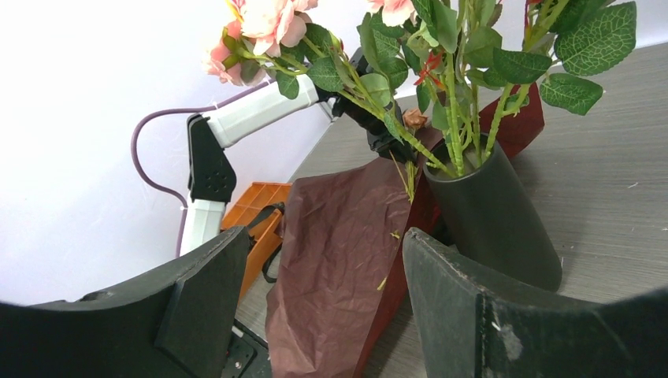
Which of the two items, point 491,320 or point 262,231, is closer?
point 491,320

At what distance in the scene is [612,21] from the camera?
179mm

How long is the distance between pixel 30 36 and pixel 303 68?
2.389ft

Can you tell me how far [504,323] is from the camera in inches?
2.54

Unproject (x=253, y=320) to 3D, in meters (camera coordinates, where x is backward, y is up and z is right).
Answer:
(-0.669, -0.249, -0.152)

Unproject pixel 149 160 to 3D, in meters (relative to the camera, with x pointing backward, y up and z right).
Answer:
(-0.843, 0.083, -0.450)

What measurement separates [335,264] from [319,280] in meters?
0.04

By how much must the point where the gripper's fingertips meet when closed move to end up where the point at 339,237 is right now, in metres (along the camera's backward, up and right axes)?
(-0.524, -0.068, 0.020)

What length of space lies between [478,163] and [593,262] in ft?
0.73

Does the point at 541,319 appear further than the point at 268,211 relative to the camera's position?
No

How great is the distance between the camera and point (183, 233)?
1.791 ft

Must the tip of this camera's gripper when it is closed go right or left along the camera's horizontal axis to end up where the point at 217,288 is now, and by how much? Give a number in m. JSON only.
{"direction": "left", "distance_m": 0.034}

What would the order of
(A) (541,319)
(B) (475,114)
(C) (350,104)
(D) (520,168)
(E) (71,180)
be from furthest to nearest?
(E) (71,180), (C) (350,104), (D) (520,168), (B) (475,114), (A) (541,319)

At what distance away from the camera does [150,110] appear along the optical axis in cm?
83.8

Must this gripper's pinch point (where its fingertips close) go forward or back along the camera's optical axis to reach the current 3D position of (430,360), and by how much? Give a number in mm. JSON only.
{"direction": "back", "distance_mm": 37}

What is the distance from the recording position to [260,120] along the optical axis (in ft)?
1.73

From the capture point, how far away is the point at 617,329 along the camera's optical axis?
1.71 inches

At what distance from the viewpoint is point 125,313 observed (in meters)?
0.06

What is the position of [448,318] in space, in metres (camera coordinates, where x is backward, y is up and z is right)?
(-0.095, -0.035, 0.033)

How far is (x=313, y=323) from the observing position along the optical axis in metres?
0.56

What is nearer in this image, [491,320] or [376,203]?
[491,320]

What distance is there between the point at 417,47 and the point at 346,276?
445 millimetres

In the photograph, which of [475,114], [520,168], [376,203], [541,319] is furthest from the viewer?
[376,203]

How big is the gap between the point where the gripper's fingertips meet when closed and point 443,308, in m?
0.06

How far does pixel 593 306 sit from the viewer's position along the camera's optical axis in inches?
1.69

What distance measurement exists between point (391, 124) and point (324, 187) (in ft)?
1.51

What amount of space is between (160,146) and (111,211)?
19.3 cm
